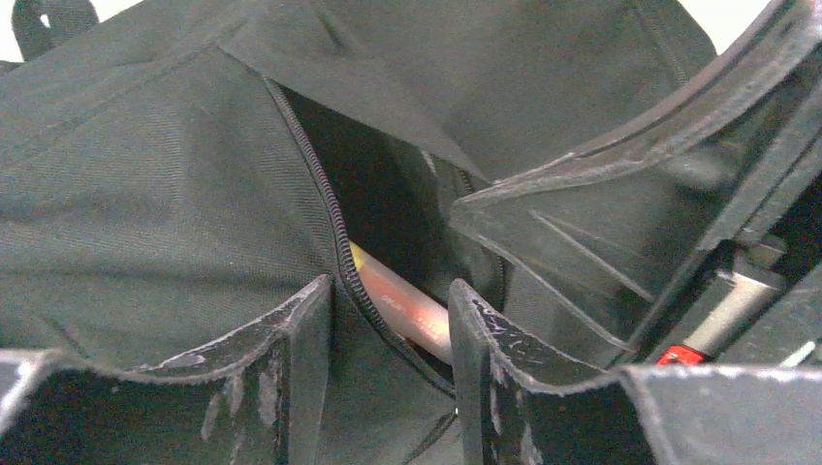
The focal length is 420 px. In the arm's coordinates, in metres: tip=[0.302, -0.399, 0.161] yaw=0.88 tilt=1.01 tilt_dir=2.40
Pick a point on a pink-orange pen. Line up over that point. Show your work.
Pink-orange pen: at (407, 308)
Going straight down, the gripper lands at: (387, 283)
Offset right in the picture ~ 0.010 m
Offset up in the picture ~ -0.012 m
Picture right, in the arm's axes = (cos(yaw), sin(yaw)) = (cos(0.88), sin(0.88)) = (0.637, 0.771)
Picture up, in the arm's axes = (-sin(yaw), cos(yaw)) = (-0.771, 0.637)
Move = offset right * picture right + offset up * picture up = 0.010 * (0.637, 0.771) + (-0.012) * (-0.771, 0.637) = (0.016, 0.000) m
New position = tip + move = (0.302, -0.399) + (0.016, 0.000) = (0.318, -0.399) m
Length of the move = sqrt(0.016**2 + 0.000**2) = 0.016 m
Lined up before the move (within 0.02 m)? 0.016 < 0.02, so yes
